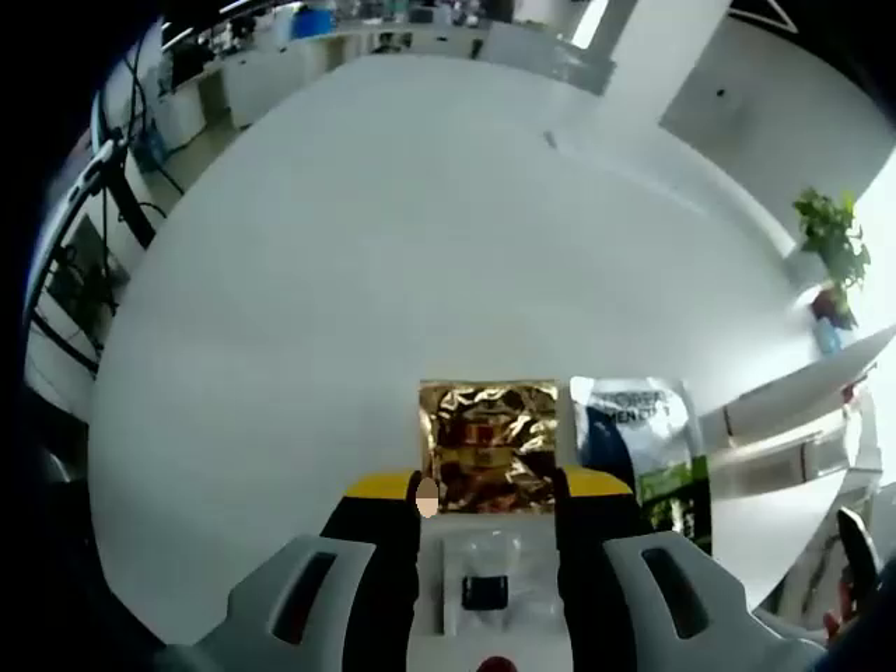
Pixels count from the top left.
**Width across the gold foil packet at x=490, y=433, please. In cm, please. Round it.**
Around 6 cm across.

